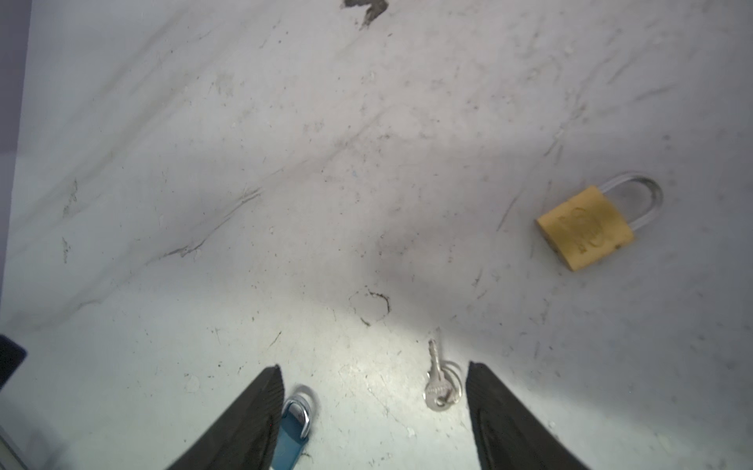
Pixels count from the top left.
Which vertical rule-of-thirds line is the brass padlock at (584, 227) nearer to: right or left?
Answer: right
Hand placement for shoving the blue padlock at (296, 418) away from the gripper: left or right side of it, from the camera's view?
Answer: right
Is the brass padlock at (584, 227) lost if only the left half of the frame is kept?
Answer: yes
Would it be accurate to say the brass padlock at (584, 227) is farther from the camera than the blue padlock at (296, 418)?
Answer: no
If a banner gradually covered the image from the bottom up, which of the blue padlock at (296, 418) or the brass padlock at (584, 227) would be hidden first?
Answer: the blue padlock
